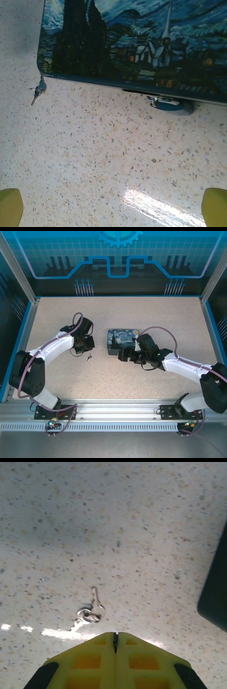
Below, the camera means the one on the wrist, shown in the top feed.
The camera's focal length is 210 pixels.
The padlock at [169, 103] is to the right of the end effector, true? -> yes
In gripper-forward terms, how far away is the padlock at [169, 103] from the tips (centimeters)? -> Close to 6.0 cm.
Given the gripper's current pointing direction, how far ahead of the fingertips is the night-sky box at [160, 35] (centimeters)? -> 3.3 cm ahead.
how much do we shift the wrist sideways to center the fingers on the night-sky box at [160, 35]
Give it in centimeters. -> Best guess: 2.2 cm to the right.
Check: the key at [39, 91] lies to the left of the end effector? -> yes
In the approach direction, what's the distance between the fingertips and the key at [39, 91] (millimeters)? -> Estimated 196 mm.
